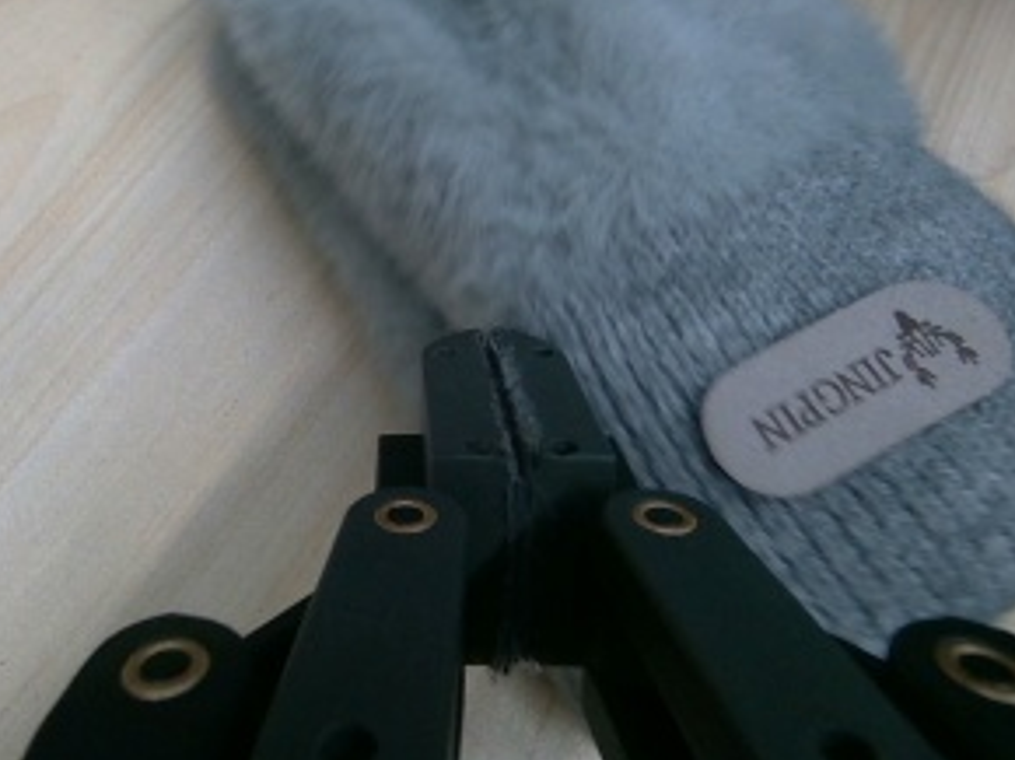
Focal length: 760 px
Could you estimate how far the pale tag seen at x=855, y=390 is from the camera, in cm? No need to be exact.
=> Maybe 11 centimetres.
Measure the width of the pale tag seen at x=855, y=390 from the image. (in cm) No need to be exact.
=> It measures about 2 centimetres.
